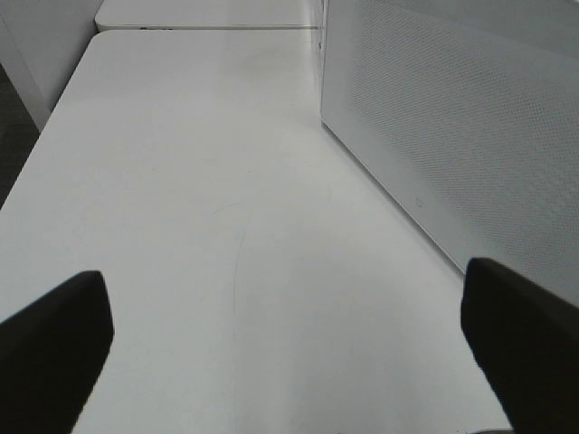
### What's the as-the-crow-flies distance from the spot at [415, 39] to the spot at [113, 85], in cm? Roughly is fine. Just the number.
42

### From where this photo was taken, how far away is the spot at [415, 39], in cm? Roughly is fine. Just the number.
34

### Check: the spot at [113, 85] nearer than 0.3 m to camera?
No

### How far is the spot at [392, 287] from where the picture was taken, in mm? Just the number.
390

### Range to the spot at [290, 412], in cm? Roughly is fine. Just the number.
32

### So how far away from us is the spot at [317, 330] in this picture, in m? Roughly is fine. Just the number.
0.37

